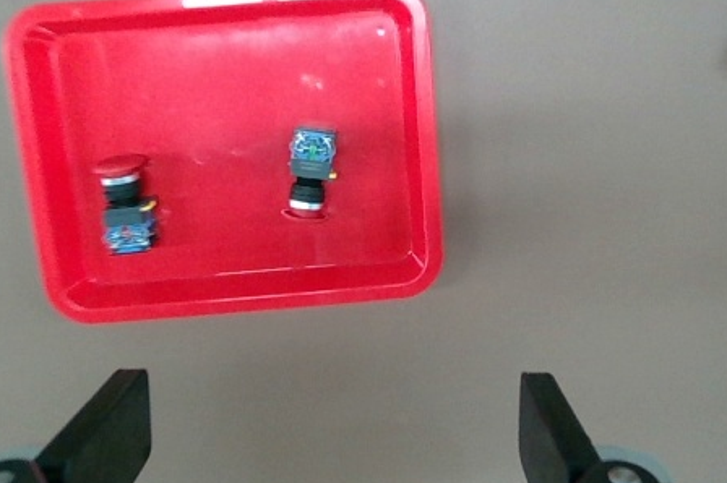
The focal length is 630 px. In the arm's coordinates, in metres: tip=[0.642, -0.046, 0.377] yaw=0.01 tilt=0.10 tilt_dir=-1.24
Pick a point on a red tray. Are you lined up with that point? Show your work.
Red tray: at (218, 2)
Where the gripper would land: (349, 138)
Error right in the picture ≈ -0.099 m
Error up in the picture ≈ 0.114 m
Picture right, in the arm's axes = (cos(yaw), sin(yaw)) = (cos(0.01), sin(0.01)) = (1.000, 0.010)
Picture up, in the arm's axes = (-sin(yaw), cos(yaw)) = (-0.010, 1.000)
Move = error right × picture right + error up × picture up = -0.099 × (1.000, 0.010) + 0.114 × (-0.010, 1.000) = (-0.100, 0.113) m
Target = tip + move = (0.642, -0.046) + (-0.100, 0.113) = (0.542, 0.067) m
Distance to move = √((-0.100)² + 0.113²) = 0.151 m
Lined up (within 0.02 m)? 0.151 ≥ 0.02, so no
